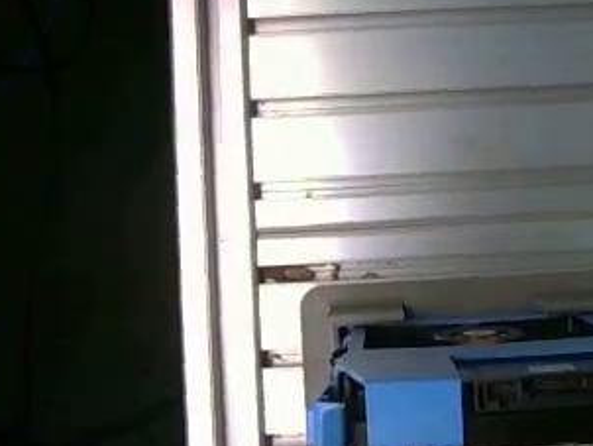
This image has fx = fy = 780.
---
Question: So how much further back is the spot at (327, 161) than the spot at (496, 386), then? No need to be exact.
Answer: about 16 centimeters

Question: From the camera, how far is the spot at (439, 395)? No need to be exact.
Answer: about 21 centimeters

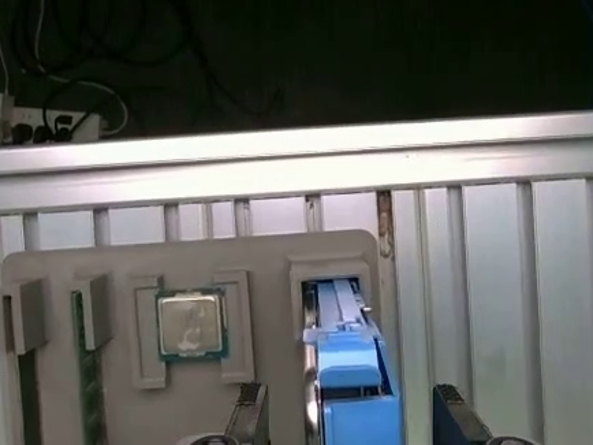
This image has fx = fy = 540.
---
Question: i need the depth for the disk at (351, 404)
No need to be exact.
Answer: about 15 centimeters

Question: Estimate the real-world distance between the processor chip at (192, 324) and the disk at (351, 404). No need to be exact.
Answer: about 16 centimeters

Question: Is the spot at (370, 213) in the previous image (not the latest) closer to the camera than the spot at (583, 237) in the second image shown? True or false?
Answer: false

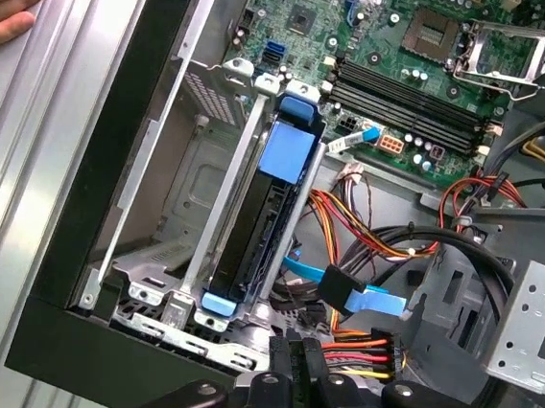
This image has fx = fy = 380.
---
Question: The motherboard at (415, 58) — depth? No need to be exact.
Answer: about 33 centimeters

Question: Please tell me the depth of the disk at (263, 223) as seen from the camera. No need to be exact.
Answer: about 19 centimeters

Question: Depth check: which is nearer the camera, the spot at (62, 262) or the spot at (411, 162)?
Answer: the spot at (62, 262)

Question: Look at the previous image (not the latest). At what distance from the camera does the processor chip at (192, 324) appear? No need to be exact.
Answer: about 29 centimeters

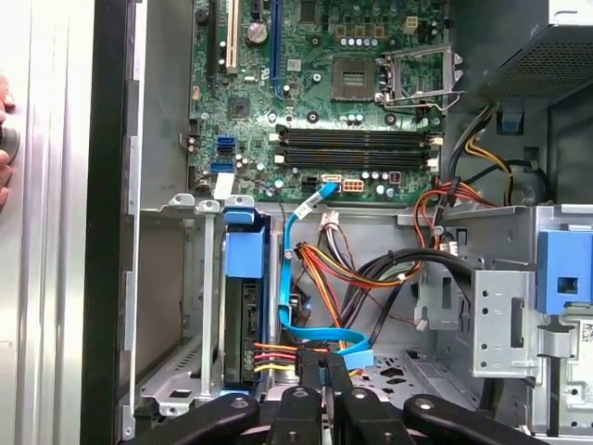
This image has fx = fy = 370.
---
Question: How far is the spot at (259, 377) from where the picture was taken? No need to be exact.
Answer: about 21 centimeters

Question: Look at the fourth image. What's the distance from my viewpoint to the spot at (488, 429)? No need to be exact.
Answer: about 9 centimeters

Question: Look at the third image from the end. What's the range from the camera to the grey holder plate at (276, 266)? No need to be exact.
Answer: about 30 centimeters

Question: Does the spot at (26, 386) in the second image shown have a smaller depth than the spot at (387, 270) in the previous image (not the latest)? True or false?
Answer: true

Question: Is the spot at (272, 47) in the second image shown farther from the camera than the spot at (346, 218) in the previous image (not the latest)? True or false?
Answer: true

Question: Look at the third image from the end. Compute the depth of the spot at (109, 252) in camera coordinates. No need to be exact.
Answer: about 30 centimeters

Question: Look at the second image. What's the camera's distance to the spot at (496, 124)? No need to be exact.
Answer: about 30 centimeters

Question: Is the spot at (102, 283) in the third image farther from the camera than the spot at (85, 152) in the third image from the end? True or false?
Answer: false

